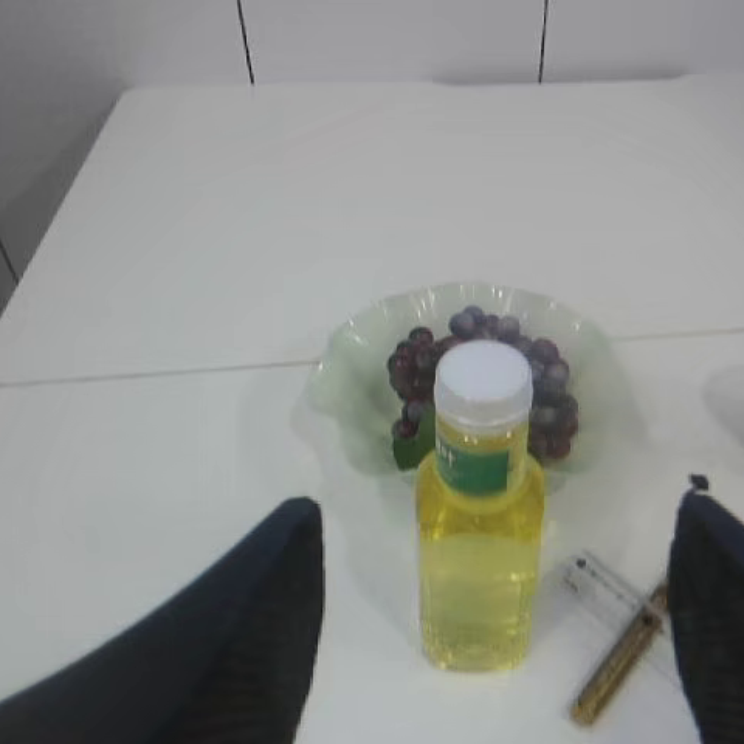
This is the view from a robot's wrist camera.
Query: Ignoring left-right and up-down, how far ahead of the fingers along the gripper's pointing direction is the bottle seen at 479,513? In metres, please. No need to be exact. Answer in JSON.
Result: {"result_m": 0.19}
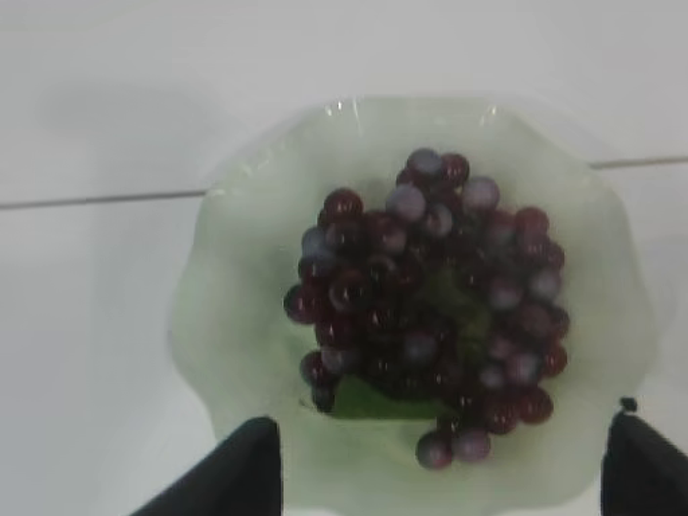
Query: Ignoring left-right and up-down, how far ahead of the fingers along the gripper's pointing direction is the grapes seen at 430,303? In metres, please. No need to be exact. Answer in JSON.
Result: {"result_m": 0.19}
